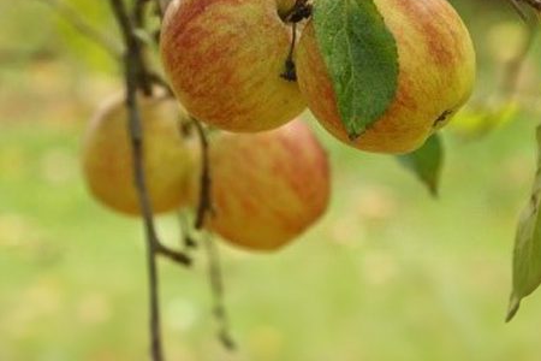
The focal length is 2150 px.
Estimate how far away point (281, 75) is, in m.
0.797
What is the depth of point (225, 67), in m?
0.797
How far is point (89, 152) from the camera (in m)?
1.097
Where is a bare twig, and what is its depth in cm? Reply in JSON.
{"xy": [128, 34], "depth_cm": 100.2}
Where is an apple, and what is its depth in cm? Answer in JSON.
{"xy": [416, 60], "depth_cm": 77.7}
